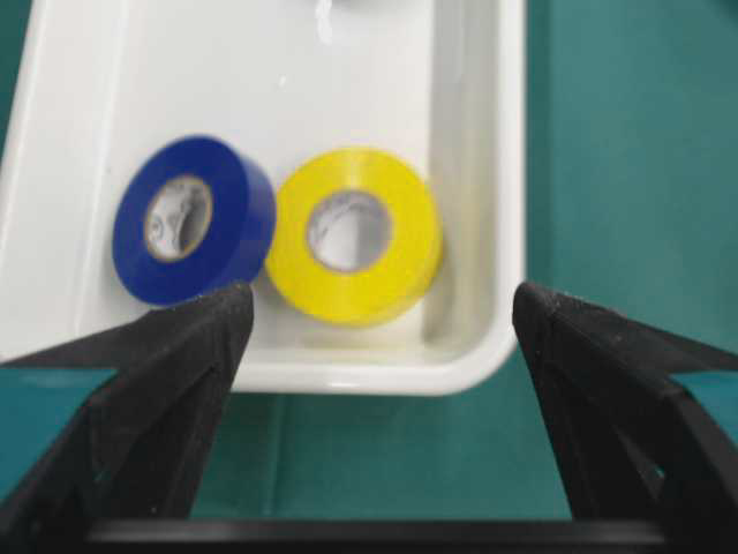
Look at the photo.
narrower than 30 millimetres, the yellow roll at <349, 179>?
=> No
